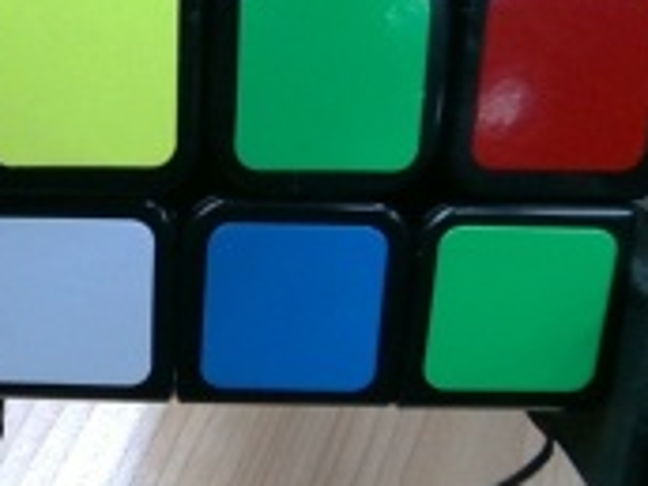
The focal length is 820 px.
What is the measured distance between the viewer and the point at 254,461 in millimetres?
174

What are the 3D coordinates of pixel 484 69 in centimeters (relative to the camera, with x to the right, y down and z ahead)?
(1.4, -1.5, 7.6)

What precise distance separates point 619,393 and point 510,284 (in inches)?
0.63

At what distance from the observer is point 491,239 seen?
0.081 meters

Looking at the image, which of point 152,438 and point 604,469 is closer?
point 604,469

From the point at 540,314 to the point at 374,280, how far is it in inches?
0.66

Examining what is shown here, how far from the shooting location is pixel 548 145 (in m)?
0.079

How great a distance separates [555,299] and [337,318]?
0.069ft

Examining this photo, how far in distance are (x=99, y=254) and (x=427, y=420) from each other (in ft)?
0.399

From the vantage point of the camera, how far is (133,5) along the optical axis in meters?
0.068

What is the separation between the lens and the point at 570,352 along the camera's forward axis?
87 millimetres

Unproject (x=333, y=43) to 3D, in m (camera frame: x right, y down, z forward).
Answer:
(0.001, -0.018, 0.073)

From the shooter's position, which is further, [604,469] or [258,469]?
[258,469]

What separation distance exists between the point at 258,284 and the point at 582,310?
32mm

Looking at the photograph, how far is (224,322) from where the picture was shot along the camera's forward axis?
8.0 centimetres

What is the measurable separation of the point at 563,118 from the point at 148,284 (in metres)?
0.041

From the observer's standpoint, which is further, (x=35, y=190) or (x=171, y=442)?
(x=171, y=442)

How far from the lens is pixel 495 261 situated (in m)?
0.082

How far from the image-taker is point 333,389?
84 millimetres

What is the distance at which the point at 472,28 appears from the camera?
0.074m

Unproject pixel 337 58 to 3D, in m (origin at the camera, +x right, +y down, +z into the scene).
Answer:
(0.001, -0.016, 0.073)
